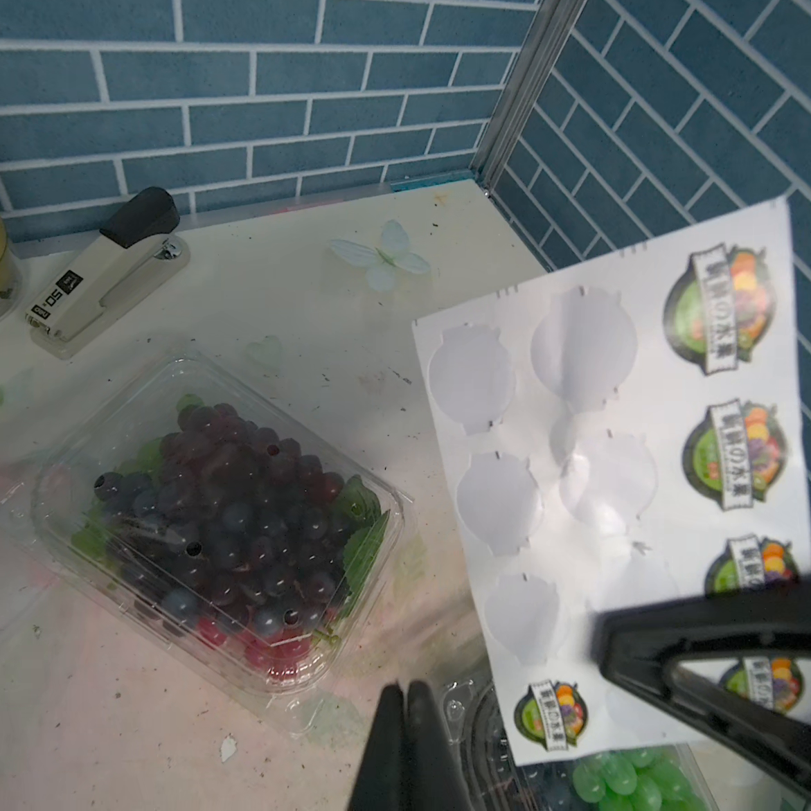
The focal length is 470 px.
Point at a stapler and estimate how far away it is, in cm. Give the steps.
Position in the image: (136, 255)
Endpoints: (31, 333), (179, 215)
Size in the image = sqrt((179 - 31)**2 + (333 - 215)**2) = 189 px
Actual size ~ 14.4 cm
Distance from the camera = focal length * actual size / size in the image = 470 * 14.4 / 189 = 35.8 cm
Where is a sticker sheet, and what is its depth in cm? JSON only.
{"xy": [611, 379], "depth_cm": 10.7}
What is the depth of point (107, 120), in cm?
37.8
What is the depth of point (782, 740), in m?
0.104
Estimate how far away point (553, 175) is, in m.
0.626
